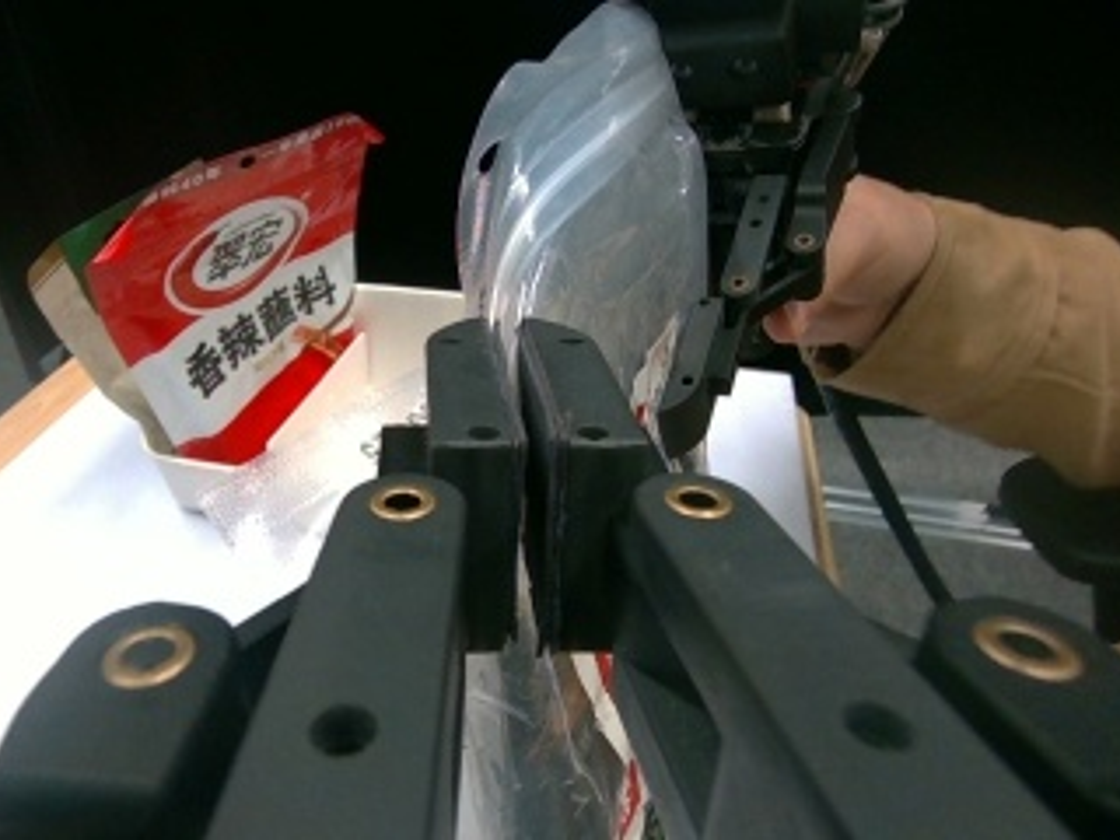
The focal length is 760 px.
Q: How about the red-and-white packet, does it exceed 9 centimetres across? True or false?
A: true
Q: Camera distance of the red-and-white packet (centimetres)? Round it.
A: roughly 39 centimetres
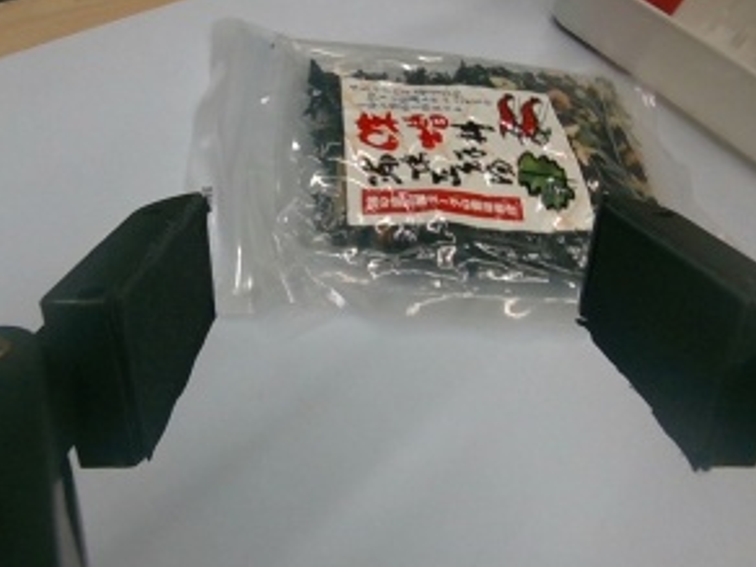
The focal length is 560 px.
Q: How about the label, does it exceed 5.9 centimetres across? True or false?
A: true
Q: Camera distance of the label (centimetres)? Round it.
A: roughly 28 centimetres
